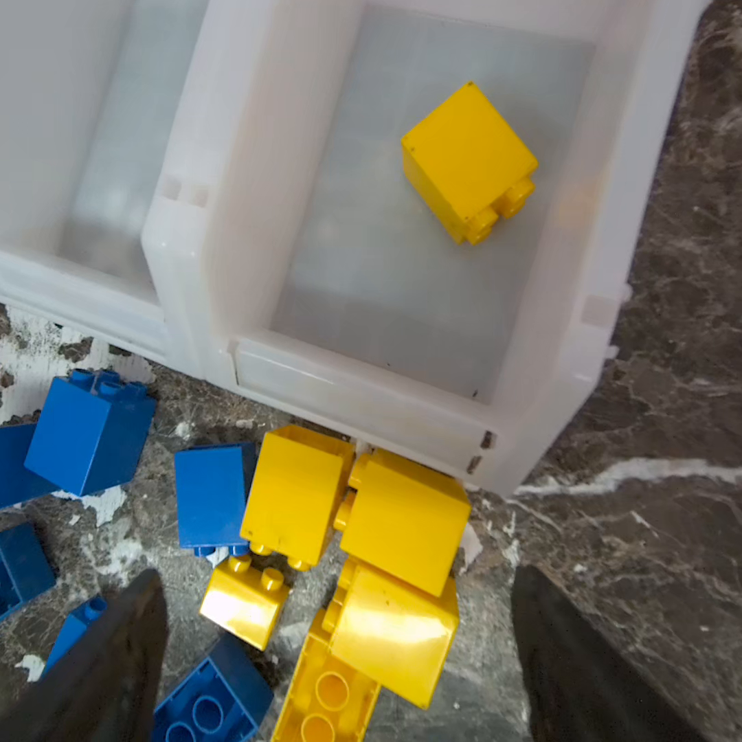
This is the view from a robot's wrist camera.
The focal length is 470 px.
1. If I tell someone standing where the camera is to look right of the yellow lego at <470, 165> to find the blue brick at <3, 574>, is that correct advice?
No
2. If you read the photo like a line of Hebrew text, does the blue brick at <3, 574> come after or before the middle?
After
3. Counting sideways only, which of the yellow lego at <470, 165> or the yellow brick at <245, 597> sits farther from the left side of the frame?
The yellow lego
